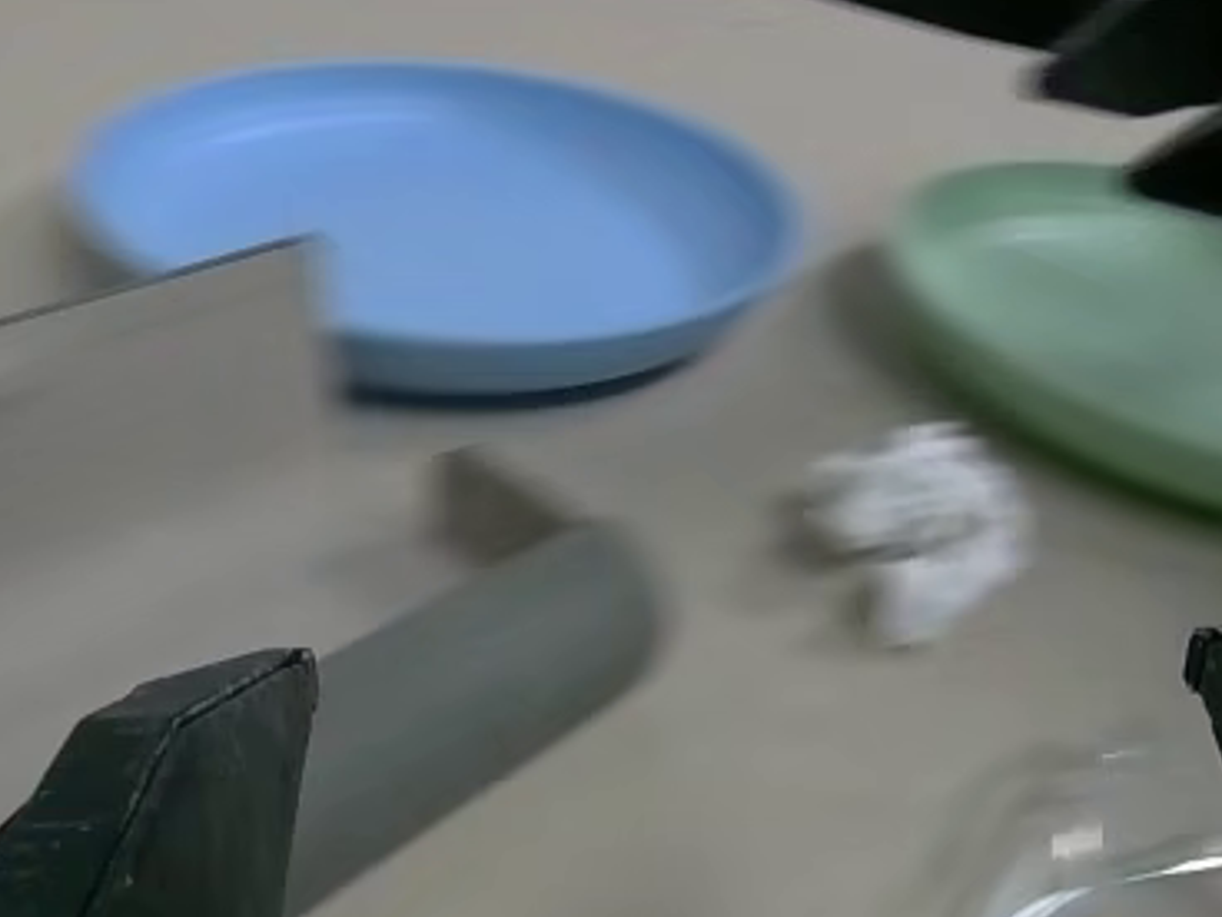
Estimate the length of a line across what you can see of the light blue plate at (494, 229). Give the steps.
Real size ≈ 17.8 cm
Edges: (91, 229), (798, 229)
Apparent size = 798 - 91 = 707 px
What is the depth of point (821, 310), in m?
0.367
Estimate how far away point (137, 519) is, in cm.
23.2
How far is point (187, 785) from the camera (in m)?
0.077
